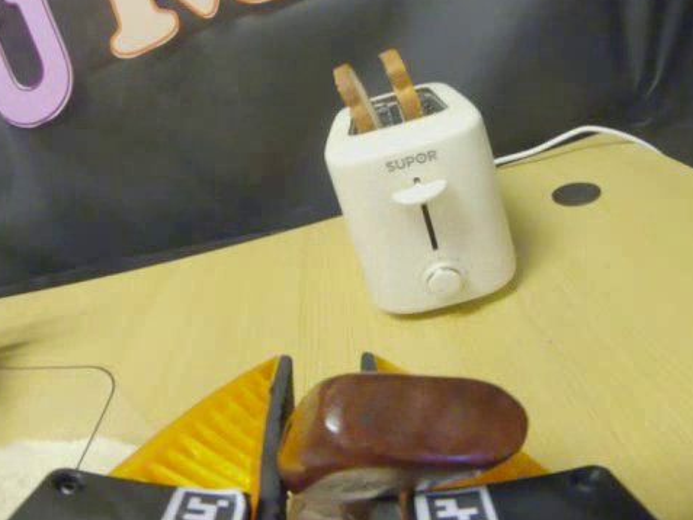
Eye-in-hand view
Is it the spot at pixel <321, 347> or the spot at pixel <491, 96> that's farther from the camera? the spot at pixel <491, 96>
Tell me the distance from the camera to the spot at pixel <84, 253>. 0.753 meters
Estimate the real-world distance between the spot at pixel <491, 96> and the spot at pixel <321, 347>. 0.436 meters
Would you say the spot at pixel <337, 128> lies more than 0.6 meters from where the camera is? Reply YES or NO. NO
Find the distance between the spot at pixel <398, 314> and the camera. 0.373 meters
